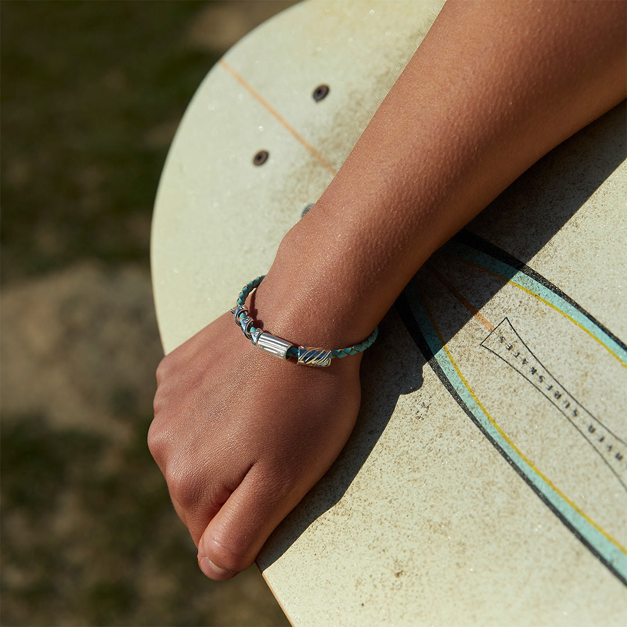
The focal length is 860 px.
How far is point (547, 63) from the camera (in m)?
0.364
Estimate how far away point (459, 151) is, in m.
0.378
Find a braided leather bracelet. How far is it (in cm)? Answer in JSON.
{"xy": [284, 345], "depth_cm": 38.8}
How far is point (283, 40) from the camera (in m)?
0.545
